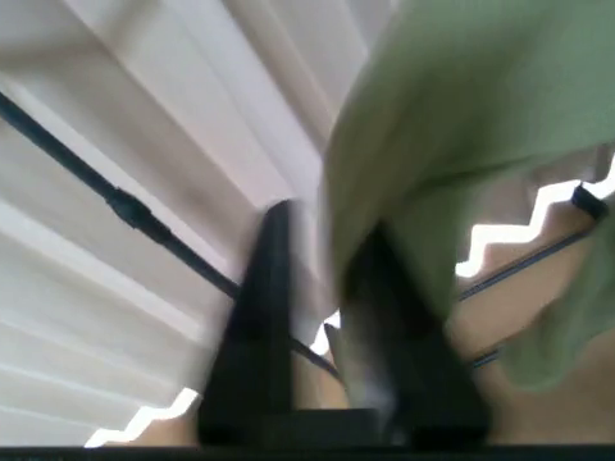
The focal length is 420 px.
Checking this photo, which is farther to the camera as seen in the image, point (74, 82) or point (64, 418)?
point (64, 418)

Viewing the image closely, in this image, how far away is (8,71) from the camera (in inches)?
18.95

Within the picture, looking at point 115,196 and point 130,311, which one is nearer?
point 115,196

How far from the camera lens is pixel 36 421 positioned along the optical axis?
3.952ft

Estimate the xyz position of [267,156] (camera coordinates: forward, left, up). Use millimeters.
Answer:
(751, 74, 133)

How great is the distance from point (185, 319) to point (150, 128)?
0.508m

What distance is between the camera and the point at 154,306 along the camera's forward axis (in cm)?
93.9

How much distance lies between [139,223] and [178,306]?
0.456 metres

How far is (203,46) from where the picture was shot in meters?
0.515

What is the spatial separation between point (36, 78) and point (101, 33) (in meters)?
0.110

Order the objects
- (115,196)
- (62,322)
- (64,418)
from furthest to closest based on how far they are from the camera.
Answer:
(64,418)
(62,322)
(115,196)

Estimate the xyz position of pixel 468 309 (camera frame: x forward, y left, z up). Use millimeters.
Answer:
(1080, -404, -198)

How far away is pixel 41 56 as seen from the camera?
0.507 meters

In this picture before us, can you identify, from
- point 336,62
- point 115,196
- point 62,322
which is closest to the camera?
point 115,196

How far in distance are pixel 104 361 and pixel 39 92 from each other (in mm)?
736

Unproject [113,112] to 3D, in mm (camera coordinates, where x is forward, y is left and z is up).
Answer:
(598, 285, 175)

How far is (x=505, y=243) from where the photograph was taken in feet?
3.682

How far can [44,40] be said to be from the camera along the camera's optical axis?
50.6 centimetres

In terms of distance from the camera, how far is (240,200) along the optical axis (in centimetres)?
84.3

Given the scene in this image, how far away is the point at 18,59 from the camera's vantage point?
48.7cm

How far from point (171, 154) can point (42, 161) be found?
0.632ft

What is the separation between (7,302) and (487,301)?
1.071 meters

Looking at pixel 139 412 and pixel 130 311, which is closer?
pixel 130 311
